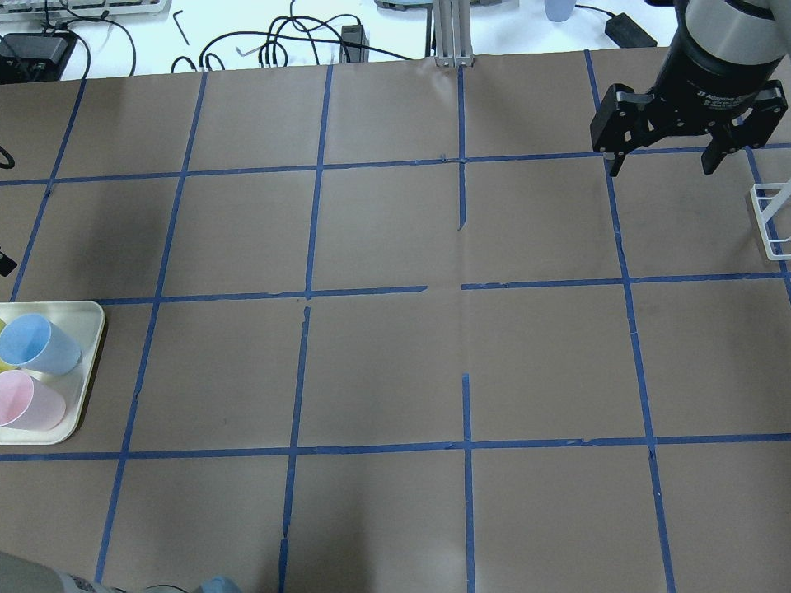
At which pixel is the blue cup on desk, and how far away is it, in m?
(558, 11), 1.188 m
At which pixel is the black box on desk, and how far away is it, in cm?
(23, 57), 122.6 cm
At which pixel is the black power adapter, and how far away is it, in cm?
(624, 31), 114.7 cm
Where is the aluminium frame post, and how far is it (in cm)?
(452, 18), 97.0 cm
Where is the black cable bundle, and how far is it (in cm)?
(346, 32), 120.8 cm
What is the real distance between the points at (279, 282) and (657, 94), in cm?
63.9
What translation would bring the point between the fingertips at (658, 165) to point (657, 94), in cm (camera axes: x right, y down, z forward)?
-3.9, -3.2, -10.7
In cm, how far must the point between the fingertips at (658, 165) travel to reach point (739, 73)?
16.1
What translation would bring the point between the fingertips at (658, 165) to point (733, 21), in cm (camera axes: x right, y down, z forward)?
-2.6, -4.4, -20.1
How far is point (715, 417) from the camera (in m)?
0.782
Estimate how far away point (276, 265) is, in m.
0.919
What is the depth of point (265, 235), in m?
0.942
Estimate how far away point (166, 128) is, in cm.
104.6
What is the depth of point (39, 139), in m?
1.053
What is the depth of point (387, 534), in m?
0.742
